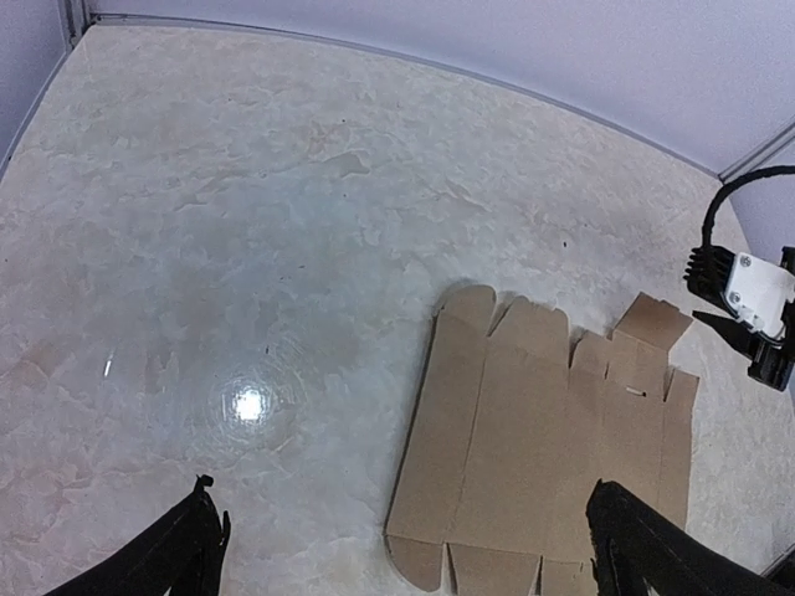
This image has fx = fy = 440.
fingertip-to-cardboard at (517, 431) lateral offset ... right: 9.8 cm
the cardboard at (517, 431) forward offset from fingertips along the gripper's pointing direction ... 19.8 cm
